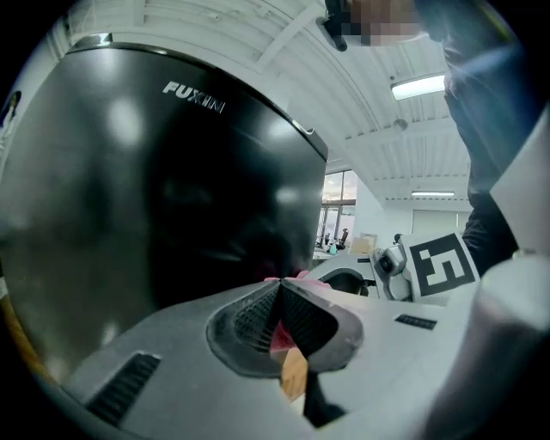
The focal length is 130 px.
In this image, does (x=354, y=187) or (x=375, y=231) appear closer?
(x=375, y=231)

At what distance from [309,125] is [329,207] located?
554.4 centimetres

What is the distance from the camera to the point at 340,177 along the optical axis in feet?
21.178

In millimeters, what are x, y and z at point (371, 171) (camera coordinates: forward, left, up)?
(2943, -2510, 1226)

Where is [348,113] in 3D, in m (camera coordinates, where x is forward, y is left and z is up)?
(1.558, -1.095, 1.611)

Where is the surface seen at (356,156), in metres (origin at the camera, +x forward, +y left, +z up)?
(2.420, -1.690, 1.306)

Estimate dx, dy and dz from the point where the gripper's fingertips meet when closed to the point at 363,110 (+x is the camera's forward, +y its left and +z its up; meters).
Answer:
(1.288, -1.258, 1.647)

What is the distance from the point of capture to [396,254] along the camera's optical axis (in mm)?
97

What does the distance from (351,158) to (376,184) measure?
5.909ft

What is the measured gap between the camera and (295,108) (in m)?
1.486

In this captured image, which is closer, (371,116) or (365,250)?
(371,116)

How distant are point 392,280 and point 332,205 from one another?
7.127m

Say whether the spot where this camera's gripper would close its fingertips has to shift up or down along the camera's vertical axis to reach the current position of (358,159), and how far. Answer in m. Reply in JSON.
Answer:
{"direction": "up", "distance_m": 1.345}

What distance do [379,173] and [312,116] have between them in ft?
8.553

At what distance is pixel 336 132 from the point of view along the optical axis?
6.254 ft

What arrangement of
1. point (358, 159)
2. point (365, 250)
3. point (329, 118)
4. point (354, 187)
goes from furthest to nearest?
point (354, 187)
point (365, 250)
point (358, 159)
point (329, 118)

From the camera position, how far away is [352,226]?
5544mm

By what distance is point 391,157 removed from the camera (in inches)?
84.43

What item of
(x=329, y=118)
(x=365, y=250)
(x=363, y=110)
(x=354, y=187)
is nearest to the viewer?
(x=363, y=110)

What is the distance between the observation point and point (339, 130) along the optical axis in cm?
193.6

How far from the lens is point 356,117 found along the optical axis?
1568mm

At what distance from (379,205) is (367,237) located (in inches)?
56.53

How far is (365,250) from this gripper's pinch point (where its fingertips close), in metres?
5.723

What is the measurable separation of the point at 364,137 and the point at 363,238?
416.6cm

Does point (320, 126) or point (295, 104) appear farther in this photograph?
point (320, 126)

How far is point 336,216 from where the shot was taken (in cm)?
636.4
